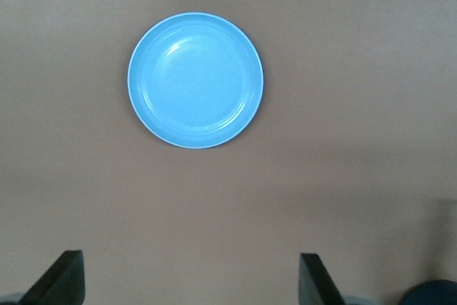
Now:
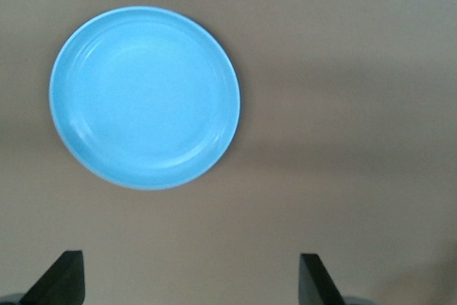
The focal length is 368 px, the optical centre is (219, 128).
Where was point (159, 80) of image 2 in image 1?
[204, 66]
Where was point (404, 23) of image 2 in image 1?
[379, 23]
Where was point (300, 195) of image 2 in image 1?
[310, 158]
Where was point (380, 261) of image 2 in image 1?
[379, 217]
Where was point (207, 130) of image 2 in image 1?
[239, 103]
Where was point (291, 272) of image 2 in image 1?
[306, 226]
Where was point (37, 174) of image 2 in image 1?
[110, 141]
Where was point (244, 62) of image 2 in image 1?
[265, 54]
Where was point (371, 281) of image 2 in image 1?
[372, 235]
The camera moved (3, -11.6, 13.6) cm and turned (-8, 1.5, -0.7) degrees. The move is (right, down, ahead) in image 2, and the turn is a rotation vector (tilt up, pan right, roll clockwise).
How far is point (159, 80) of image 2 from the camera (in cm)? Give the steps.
Match in image 1: (204, 66)
Lens distortion: small
Without the rotation = (204, 66) rotated by (8, -1.5, 0.7) degrees = (195, 11)
Shift in y = 11 - 80 = -69 px
Pixels from centre = 11 - 128 = -117 px
Depth = (focal length * move down - pixels from centre * move ahead) / shift = (368 * (-11.6) - (-117) * 13.6) / (-69) = (-4268.8 - (-1591.2)) / (-69) = -2677.6 / (-69) = 38.8 cm
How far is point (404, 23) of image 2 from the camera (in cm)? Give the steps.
Match in image 1: (379, 23)
Lens distortion: small
Without the rotation = (379, 23) rotated by (8, -1.5, 0.7) degrees = (377, -32)
Shift in y = -32 - 23 = -55 px
Pixels from centre = -32 - 128 = -160 px
Depth = (focal length * move down - pixels from centre * move ahead) / shift = (368 * (-11.6) - (-160) * 13.6) / (-55) = (-4268.8 - (-2176)) / (-55) = -2092.8 / (-55) = 38.1 cm
